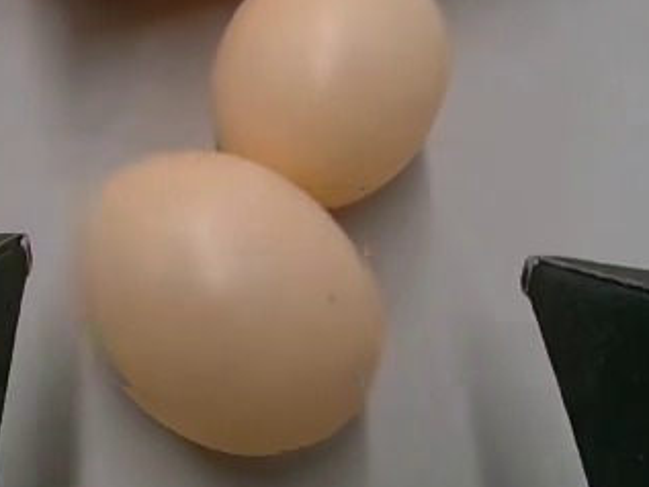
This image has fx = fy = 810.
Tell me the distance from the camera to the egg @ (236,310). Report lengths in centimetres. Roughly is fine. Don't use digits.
Ten centimetres.

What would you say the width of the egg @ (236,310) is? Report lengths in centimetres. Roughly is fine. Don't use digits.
Four centimetres.

